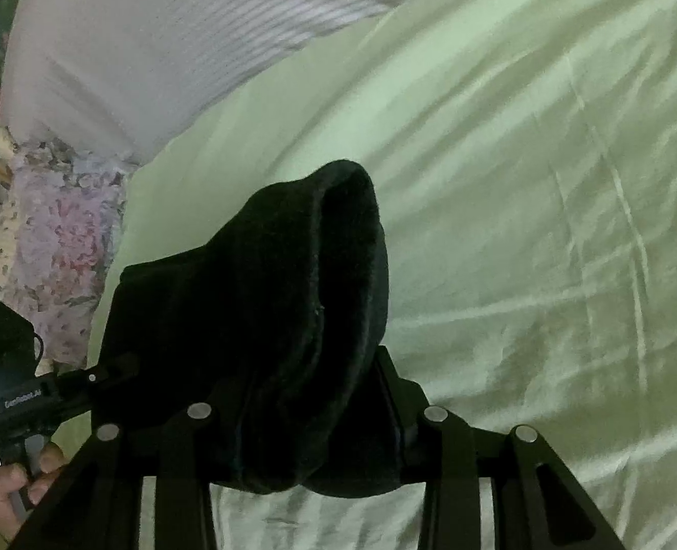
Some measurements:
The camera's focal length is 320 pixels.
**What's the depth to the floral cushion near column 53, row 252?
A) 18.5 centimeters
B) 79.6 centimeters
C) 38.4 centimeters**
C)

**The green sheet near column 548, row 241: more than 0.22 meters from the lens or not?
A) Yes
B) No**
B)

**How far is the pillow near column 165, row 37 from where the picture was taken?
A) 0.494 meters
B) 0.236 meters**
B)

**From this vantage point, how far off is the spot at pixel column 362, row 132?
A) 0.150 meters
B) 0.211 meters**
B)

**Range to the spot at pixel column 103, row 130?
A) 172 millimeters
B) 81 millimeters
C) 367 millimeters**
C)

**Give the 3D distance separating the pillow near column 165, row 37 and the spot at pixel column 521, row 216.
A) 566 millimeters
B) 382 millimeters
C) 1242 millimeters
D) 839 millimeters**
B)

